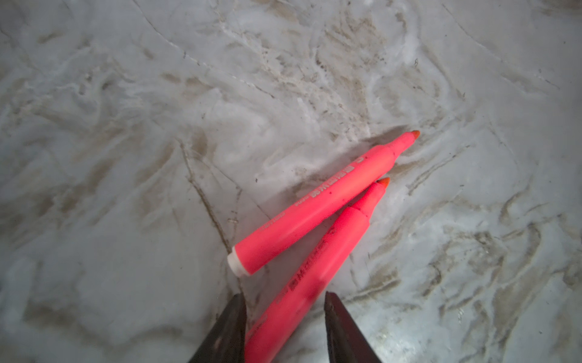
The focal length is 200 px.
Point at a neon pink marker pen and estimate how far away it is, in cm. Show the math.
Location: (269, 333)
Edges: (305, 260), (331, 279)
Size in pixels = sqrt((331 - 305)**2 + (279 - 260)**2) = 32 px
True size ~ 1.4 cm
Distance from the camera = focal length * true size / size in pixels = 200 * 1.4 / 32 = 8.8 cm
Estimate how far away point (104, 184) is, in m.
0.103
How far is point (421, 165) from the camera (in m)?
0.125
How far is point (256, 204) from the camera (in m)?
0.110
